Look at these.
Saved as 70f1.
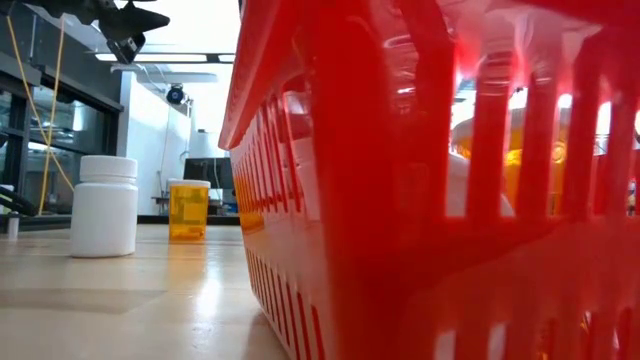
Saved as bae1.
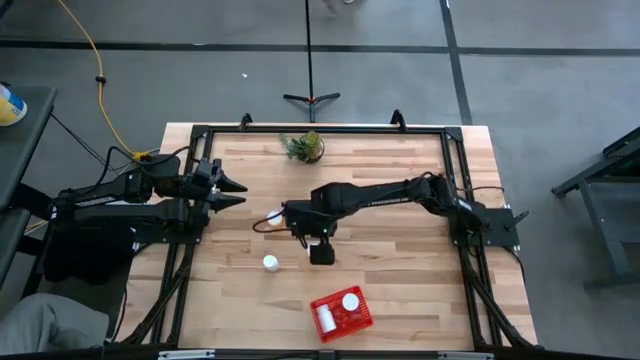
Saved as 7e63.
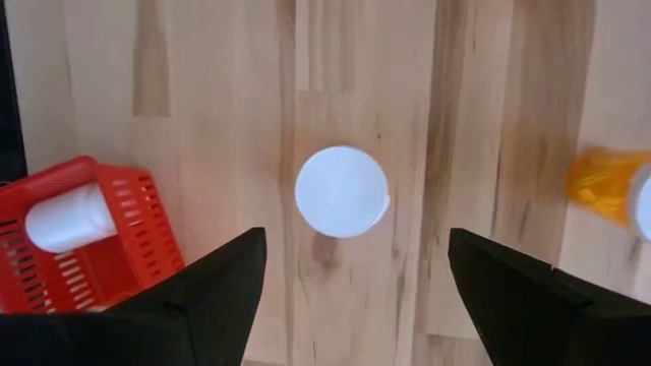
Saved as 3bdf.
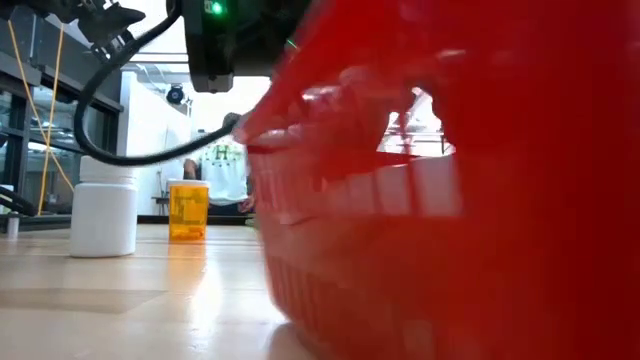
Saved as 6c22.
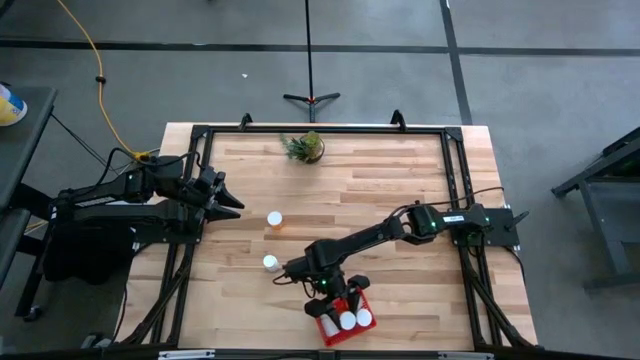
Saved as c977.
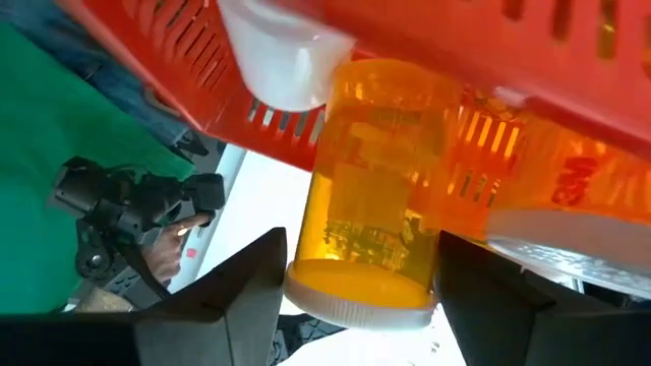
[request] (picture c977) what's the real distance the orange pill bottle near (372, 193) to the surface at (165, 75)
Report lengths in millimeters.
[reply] 69mm
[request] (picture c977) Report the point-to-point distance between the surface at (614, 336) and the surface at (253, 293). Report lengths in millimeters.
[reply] 62mm
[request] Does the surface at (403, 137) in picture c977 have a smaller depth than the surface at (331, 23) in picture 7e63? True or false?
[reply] true
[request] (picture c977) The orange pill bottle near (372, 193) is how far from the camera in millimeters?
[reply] 90mm
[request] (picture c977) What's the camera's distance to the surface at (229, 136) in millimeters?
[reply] 135mm
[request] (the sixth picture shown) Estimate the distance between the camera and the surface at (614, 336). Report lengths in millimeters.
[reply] 45mm
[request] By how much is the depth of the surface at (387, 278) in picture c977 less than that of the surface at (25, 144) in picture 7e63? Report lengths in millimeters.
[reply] 179mm
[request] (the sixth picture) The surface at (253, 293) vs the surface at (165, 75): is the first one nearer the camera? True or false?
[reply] true
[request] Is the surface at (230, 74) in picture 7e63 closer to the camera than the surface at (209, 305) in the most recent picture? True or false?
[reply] false
